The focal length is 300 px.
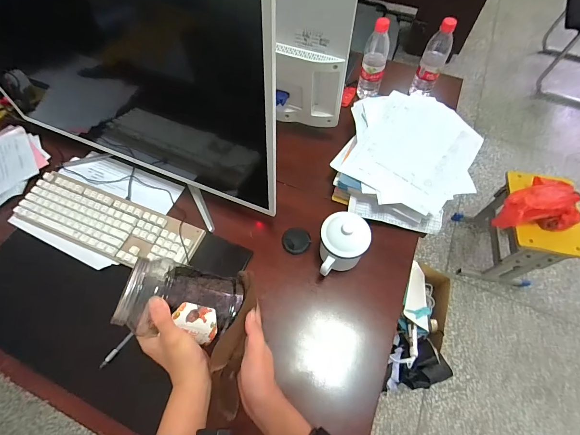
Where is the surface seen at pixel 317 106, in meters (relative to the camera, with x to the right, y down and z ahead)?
(0.068, -0.271, 0.727)

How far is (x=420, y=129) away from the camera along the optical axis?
2.301 ft

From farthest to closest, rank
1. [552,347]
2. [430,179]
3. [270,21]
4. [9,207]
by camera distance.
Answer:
[552,347], [9,207], [430,179], [270,21]

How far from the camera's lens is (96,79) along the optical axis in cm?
107.5

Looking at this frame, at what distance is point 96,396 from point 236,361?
0.368 metres

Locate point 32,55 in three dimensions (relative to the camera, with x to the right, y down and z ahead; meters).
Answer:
(-0.912, -0.576, 1.055)

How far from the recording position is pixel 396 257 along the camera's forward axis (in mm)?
653

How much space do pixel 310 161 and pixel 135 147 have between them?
49.2 cm

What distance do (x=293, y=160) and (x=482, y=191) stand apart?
1.370m

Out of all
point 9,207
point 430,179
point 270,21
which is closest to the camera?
point 270,21

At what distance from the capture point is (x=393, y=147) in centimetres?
68.3

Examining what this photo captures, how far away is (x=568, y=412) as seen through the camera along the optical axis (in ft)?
3.889

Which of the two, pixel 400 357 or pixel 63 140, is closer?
pixel 63 140

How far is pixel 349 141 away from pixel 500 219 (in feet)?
2.289

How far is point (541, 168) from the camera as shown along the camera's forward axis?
165.1cm

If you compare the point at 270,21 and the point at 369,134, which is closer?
the point at 270,21

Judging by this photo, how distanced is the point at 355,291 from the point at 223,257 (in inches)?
11.49

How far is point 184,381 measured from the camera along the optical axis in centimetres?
34.4

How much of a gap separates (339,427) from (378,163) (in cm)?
52.5

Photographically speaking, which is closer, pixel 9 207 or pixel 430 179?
pixel 430 179

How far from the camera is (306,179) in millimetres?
748

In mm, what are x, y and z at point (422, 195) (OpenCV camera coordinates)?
(280, -46, 630)

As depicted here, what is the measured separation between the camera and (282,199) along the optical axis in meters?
0.772
